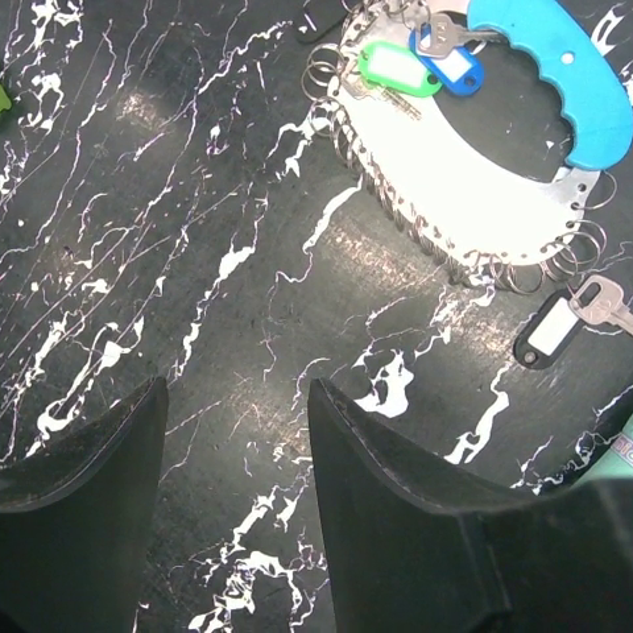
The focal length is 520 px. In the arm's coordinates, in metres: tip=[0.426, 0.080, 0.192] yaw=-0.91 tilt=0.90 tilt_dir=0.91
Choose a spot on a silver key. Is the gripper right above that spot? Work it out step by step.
Silver key: pixel (447, 36)
Spot straight below the gripper: (326, 353)
Offset right in the image ≈ 0.069 m
Offset up in the image ≈ 0.178 m
Image right, in the arm's axes = (cos(yaw), sin(yaw)) = (cos(-0.91), sin(-0.91)) = (0.614, -0.790)
Image up, in the arm's axes = (-sin(yaw), cos(yaw)) = (0.790, 0.614)
Move = offset right × image right + offset up × image up = 0.069 × (0.614, -0.790) + 0.178 × (0.790, 0.614) = (0.183, 0.055) m
Goal = tip + move = (0.426, 0.080) + (0.183, 0.055) = (0.609, 0.135) m
Length of the move = √(0.183² + 0.055²) = 0.191 m
Lined up (within 0.02 m)? 0.191 ≥ 0.02, so no
